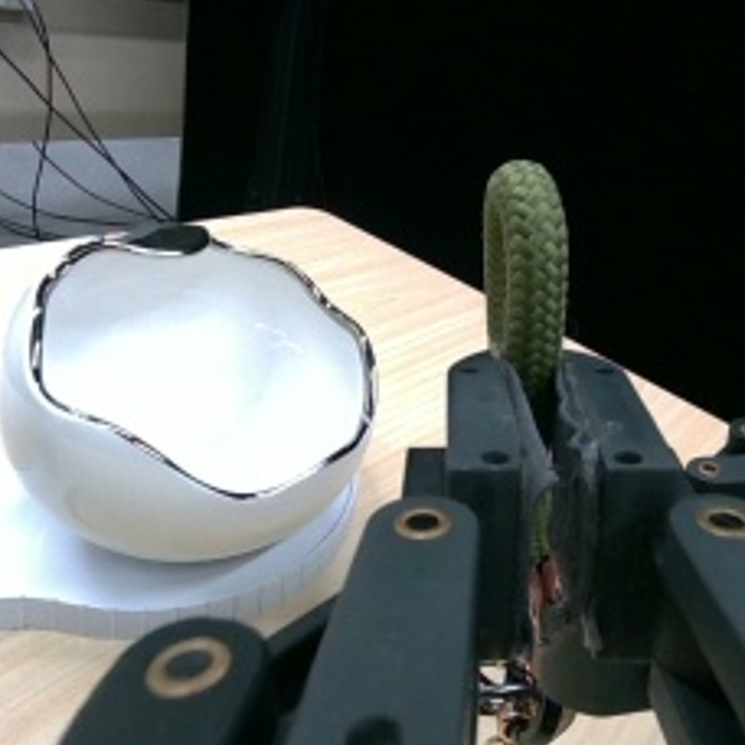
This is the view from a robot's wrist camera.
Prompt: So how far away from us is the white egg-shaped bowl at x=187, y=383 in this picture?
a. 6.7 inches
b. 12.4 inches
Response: b. 12.4 inches

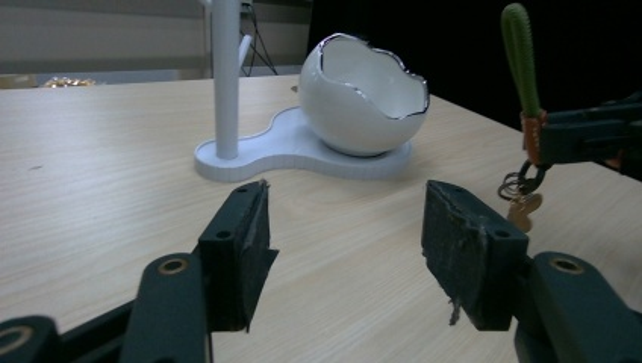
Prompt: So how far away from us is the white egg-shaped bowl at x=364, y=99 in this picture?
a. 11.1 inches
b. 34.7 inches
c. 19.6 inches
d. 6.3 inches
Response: a. 11.1 inches

